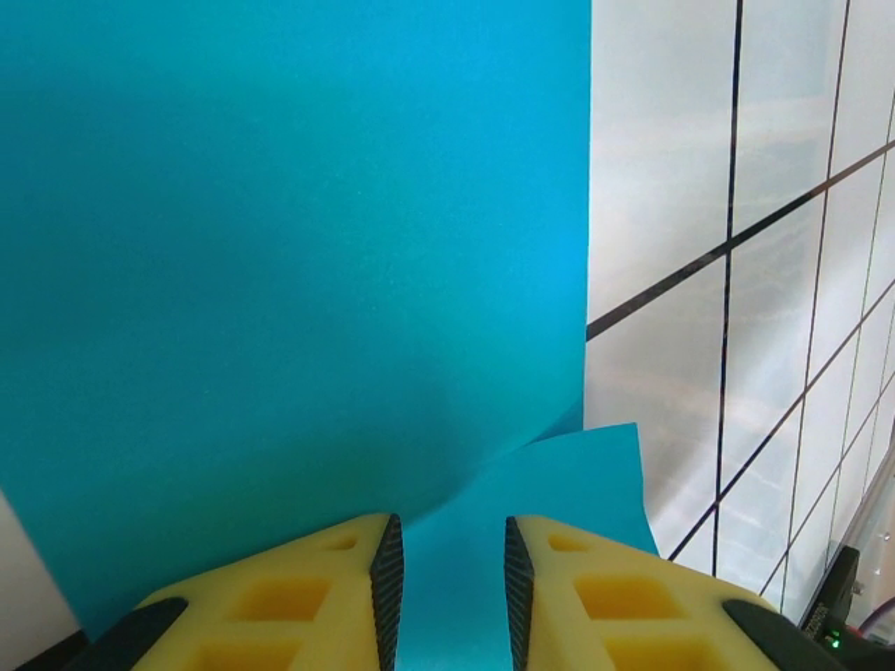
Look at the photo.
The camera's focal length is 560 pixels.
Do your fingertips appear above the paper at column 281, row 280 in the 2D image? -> No.
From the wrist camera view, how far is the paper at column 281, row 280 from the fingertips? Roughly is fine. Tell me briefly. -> Estimated at 52 mm.
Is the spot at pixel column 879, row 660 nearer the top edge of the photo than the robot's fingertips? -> No.
